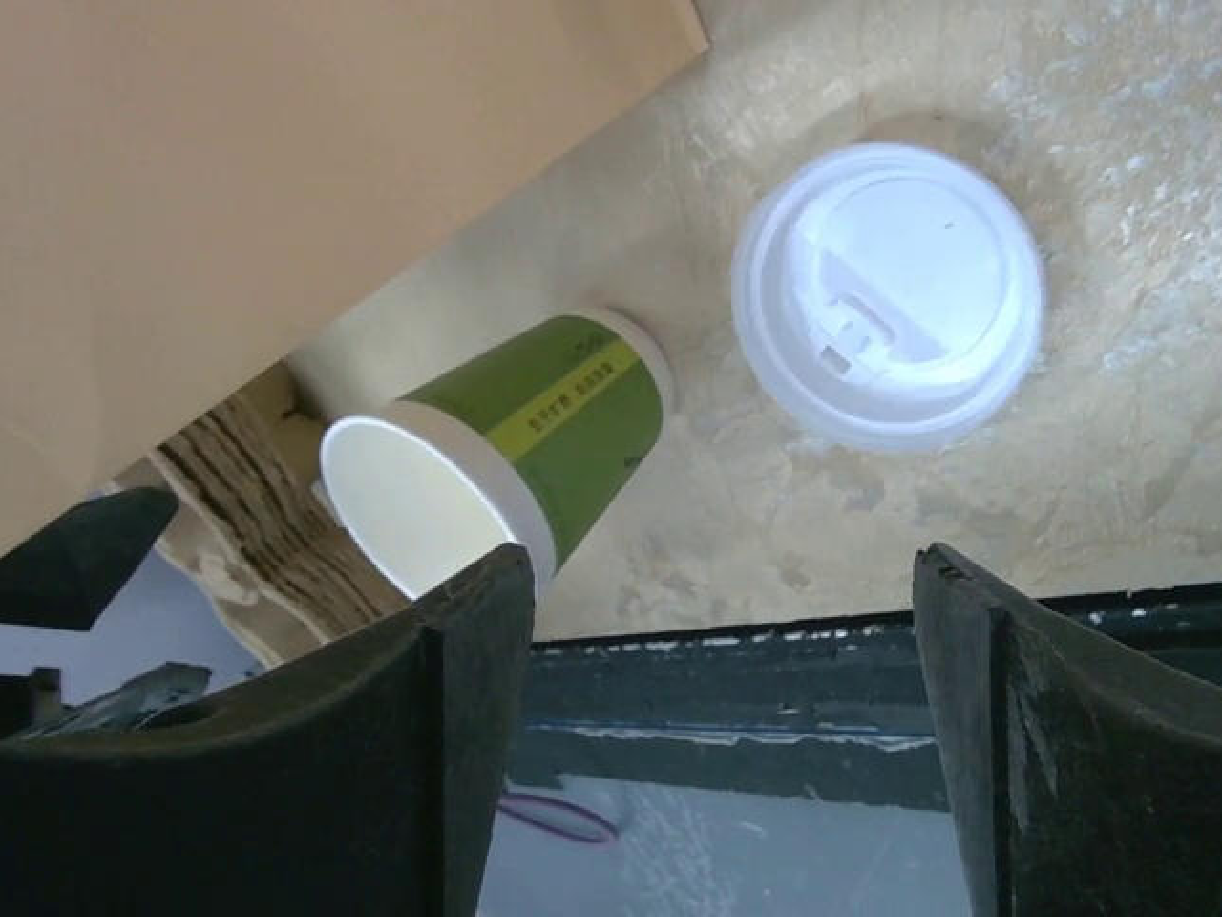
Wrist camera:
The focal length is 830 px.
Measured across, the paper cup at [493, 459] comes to 7 centimeters.
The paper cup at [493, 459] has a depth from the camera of 25 centimeters.
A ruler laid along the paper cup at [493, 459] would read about 13 centimeters.
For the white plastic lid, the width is 9 centimeters.
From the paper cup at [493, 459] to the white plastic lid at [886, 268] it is 13 centimeters.
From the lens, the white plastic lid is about 25 centimeters away.
